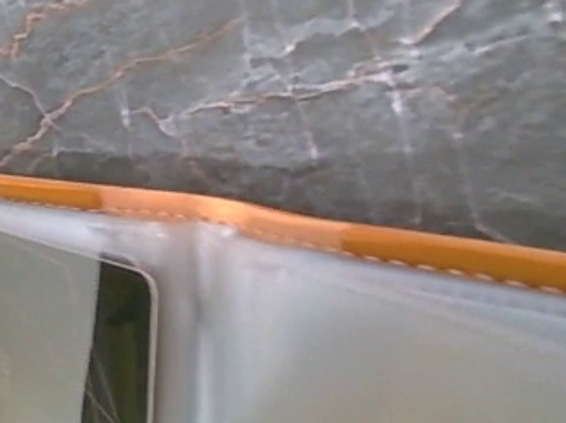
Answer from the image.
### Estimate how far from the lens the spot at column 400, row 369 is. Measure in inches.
I'd estimate 3.4 inches.

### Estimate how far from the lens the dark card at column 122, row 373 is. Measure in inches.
I'd estimate 4.2 inches.

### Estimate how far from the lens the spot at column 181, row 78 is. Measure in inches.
I'd estimate 4.0 inches.

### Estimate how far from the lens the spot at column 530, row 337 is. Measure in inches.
I'd estimate 3.1 inches.

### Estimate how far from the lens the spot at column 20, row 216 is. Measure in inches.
I'd estimate 4.6 inches.

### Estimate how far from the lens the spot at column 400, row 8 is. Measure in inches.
I'd estimate 3.4 inches.

